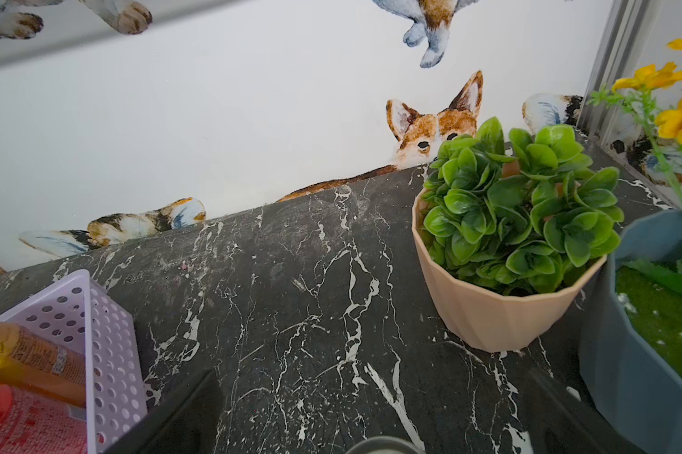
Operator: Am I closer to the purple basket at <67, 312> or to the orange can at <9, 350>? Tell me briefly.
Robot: The orange can is the nearer one.
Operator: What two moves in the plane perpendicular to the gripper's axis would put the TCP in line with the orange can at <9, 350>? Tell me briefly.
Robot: Move the gripper 31.6 centimeters left and 13.2 centimeters down.
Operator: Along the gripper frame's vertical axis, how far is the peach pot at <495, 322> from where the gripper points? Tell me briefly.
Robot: Shift 7.8 centimeters down.
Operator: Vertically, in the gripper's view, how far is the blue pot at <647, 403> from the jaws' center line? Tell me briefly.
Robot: The blue pot at <647, 403> is 8.2 centimeters down.
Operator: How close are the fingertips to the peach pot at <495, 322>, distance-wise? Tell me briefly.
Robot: That's about 15.4 centimeters.
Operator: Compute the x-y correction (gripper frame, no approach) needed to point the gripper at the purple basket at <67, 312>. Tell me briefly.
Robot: Move 34.8 centimeters left and 16.5 centimeters down.
